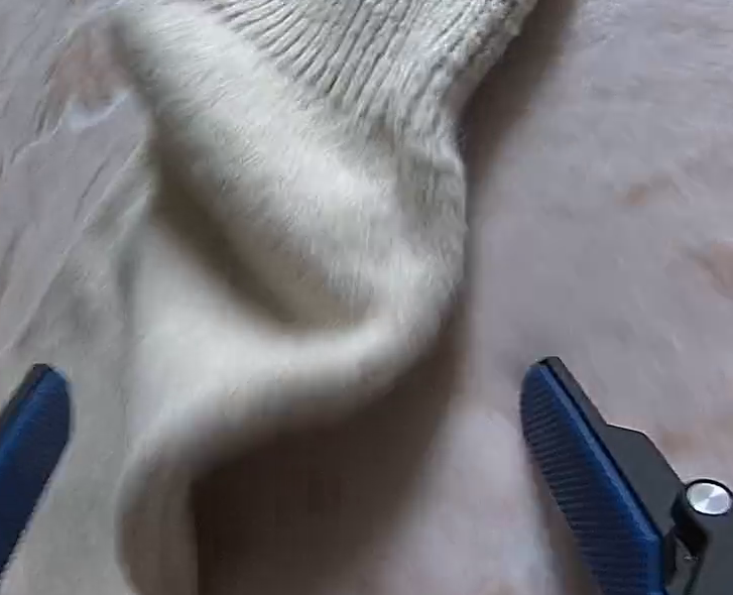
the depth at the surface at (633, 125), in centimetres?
11.7cm
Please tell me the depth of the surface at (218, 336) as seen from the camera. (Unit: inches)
5.1in
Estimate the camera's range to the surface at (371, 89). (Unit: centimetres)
13.7cm
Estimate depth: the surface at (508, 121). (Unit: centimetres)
13.2cm
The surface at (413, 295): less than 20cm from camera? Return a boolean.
True
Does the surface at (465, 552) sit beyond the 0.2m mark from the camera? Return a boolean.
False
